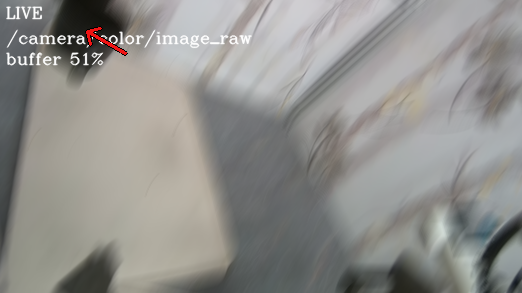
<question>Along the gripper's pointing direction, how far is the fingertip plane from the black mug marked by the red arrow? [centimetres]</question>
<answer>30.0 centimetres forward.</answer>
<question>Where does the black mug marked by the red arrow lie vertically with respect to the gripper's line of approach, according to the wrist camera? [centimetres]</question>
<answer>I'd say 1.2 centimetres up.</answer>
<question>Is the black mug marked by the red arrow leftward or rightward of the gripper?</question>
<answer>That's left.</answer>
